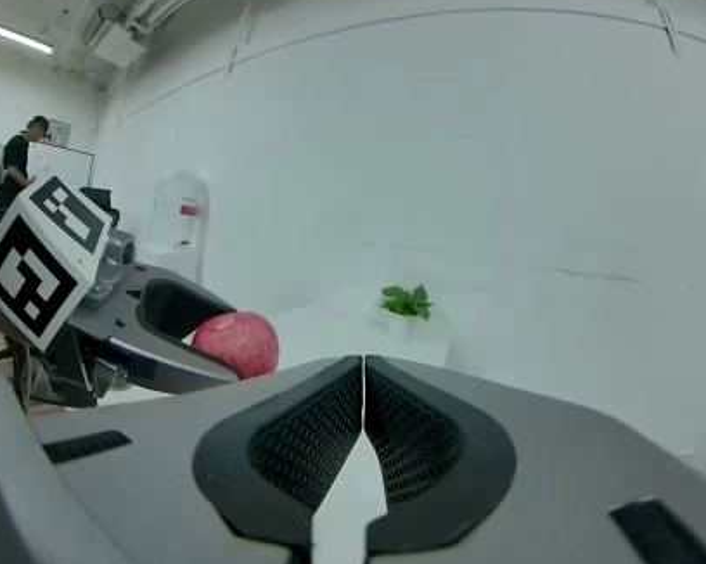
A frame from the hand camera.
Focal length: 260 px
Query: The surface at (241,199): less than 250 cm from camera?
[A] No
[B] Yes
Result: [B] Yes
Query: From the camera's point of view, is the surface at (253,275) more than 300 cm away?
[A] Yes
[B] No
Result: [B] No
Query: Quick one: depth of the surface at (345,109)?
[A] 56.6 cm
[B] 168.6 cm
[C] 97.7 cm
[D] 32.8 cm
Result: [C] 97.7 cm
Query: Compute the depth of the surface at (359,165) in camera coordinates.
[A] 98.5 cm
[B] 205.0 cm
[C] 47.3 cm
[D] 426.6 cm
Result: [A] 98.5 cm
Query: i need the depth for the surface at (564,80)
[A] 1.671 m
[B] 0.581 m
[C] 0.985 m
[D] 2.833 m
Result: [B] 0.581 m
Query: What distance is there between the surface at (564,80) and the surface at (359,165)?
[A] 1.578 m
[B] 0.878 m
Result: [B] 0.878 m
